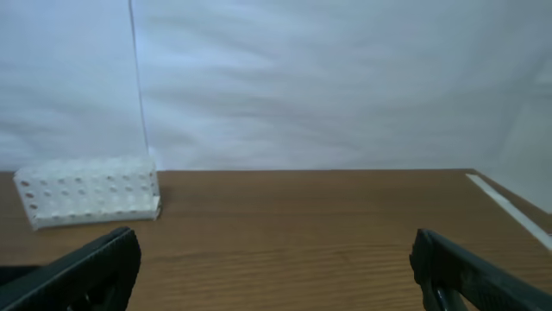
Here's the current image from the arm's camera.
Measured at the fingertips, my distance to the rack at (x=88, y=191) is 0.427 m.
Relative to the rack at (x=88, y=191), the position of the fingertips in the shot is lower.
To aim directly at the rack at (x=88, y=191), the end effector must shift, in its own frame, down.
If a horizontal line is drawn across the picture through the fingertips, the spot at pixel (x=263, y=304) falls below it.
